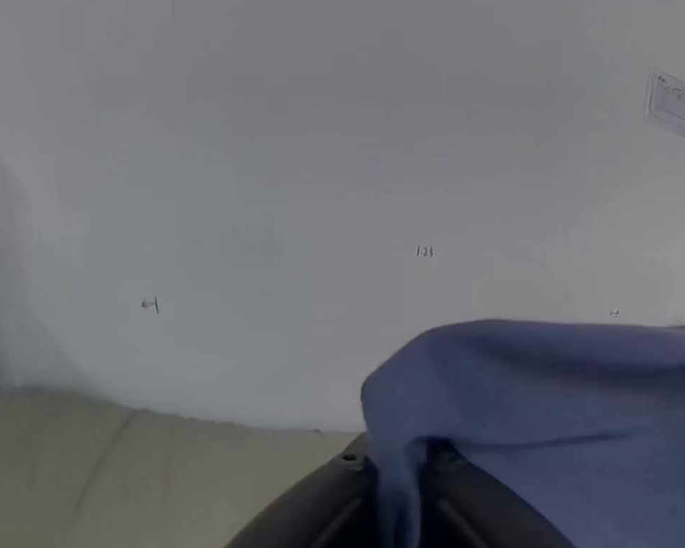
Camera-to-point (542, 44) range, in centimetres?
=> about 76.1 centimeters
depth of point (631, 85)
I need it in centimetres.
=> about 78.5 centimeters
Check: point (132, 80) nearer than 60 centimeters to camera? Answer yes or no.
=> no
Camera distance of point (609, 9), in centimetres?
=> about 72.2 centimeters
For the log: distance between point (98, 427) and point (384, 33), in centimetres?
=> about 110.5 centimeters
